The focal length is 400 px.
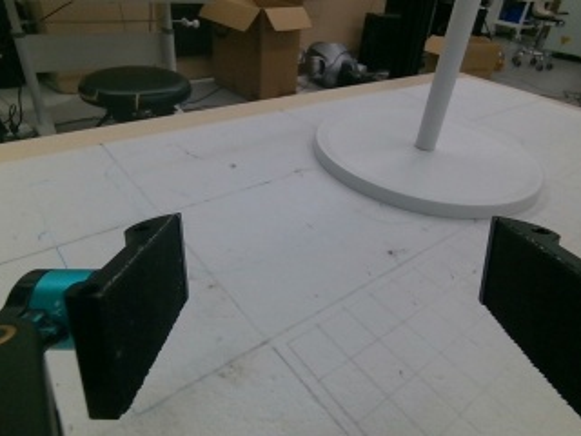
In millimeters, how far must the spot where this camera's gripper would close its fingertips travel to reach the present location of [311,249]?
140

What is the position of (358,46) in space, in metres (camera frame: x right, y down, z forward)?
(0.535, -1.345, 3.077)

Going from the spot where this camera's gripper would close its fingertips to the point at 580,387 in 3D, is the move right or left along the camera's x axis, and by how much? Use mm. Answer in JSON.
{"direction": "right", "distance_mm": 41}

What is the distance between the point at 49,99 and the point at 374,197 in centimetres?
232.4

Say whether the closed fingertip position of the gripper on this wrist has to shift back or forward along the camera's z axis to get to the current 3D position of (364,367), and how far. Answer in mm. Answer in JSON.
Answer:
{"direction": "forward", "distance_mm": 70}

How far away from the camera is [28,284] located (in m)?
0.08

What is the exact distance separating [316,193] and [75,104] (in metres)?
2.17

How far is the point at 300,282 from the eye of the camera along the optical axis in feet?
0.74

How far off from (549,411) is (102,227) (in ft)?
0.86

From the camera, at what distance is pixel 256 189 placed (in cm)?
30.8

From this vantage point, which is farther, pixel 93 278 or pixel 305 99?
pixel 305 99

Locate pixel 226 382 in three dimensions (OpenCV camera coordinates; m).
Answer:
(-0.028, 0.072, 0.172)

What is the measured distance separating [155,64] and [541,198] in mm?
1917

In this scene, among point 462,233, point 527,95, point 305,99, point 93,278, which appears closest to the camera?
point 93,278

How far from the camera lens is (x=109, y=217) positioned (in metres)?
0.27

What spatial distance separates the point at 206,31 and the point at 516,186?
2.54 m

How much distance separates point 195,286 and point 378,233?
0.423ft

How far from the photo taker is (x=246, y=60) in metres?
2.31

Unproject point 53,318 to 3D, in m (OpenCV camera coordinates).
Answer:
(-0.044, 0.019, 0.073)

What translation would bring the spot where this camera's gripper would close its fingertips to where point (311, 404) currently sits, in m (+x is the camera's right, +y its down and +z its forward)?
(-0.002, 0.072, 0.054)

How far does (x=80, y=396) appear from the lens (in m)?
0.16

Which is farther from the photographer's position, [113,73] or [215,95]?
[215,95]

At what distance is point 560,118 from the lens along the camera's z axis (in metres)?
0.52

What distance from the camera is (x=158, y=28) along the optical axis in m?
1.86

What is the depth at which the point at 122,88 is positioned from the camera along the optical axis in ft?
3.63

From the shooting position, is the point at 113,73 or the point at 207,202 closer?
the point at 207,202

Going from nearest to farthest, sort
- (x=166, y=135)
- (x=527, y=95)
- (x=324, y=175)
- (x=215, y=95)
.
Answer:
(x=324, y=175) < (x=166, y=135) < (x=527, y=95) < (x=215, y=95)
